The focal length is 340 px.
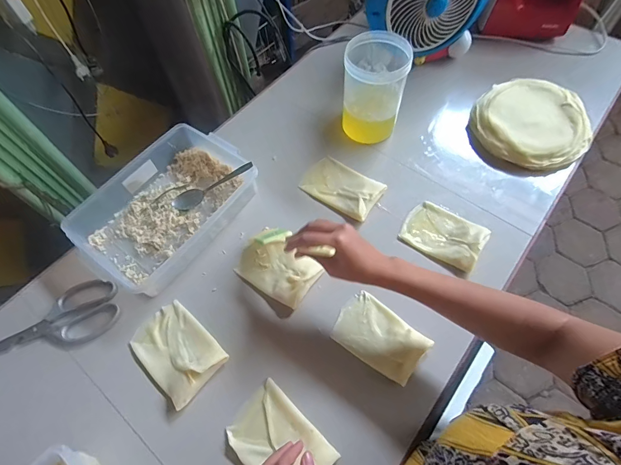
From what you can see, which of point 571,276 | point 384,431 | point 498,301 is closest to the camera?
point 498,301

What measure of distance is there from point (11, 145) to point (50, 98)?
0.22 meters

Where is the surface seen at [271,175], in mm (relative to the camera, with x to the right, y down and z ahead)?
(-74, -108, 651)

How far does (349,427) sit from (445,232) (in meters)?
0.34

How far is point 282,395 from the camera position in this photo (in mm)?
467

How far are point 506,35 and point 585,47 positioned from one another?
6.88 inches

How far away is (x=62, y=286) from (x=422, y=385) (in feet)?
1.87

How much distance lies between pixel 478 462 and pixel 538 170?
0.56 m

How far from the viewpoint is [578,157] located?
24.45 inches

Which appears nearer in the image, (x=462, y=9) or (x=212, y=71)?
(x=462, y=9)

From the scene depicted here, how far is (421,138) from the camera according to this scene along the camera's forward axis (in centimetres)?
67.3

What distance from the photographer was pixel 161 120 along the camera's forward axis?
1107 millimetres

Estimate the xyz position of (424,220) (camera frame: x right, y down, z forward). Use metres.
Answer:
(0.197, -0.021, 0.590)

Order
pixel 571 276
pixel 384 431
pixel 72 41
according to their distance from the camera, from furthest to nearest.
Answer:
pixel 571 276 → pixel 72 41 → pixel 384 431

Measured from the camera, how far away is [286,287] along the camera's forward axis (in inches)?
20.75

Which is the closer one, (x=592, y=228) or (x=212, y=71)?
(x=212, y=71)

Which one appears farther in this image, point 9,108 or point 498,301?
point 9,108

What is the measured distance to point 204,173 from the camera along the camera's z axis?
0.65 meters

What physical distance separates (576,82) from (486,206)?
452 mm

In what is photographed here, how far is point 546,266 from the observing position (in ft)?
4.64

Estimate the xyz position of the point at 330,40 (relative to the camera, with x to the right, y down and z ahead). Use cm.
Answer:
(4.9, -48.2, 85.5)

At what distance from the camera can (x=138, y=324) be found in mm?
524

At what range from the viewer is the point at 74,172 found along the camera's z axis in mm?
821
